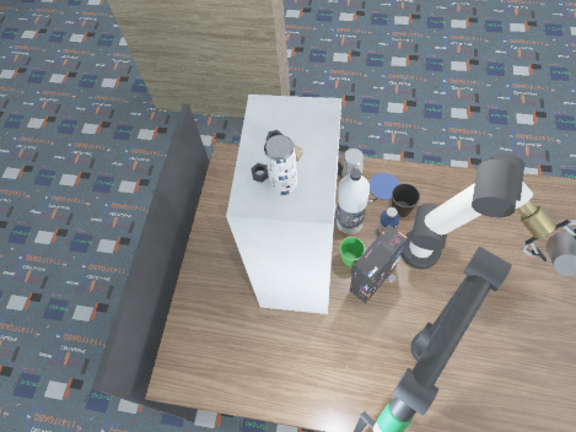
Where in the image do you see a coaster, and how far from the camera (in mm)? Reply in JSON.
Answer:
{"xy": [383, 185], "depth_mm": 1684}

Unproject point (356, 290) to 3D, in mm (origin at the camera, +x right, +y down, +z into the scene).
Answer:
(201, 216, 1484)

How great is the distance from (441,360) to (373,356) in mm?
374

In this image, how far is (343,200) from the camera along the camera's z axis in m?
1.438

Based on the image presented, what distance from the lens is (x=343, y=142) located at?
9.257ft

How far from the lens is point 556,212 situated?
1.614m

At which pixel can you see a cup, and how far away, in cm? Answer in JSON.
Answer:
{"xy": [351, 250], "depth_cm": 158.8}

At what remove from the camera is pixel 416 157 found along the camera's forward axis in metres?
2.754

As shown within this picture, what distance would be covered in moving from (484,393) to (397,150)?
1621 mm

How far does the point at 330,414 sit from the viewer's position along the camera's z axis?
4.581 feet

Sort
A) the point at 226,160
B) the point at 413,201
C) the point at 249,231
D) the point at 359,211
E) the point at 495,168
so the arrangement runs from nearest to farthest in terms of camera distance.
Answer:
the point at 249,231
the point at 495,168
the point at 359,211
the point at 413,201
the point at 226,160

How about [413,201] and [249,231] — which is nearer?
[249,231]

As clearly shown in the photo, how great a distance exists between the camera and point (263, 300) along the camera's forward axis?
1456 millimetres

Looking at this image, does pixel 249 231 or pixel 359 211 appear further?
pixel 359 211

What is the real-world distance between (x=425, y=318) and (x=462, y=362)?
0.150 meters

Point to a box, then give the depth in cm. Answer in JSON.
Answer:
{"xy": [377, 263], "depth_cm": 133.3}

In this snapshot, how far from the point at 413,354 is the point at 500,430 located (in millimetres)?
279

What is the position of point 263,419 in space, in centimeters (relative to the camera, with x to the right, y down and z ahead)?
(-6.7, 55.2, 139.9)

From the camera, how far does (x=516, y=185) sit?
112.7 cm

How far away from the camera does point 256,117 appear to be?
1.055 m
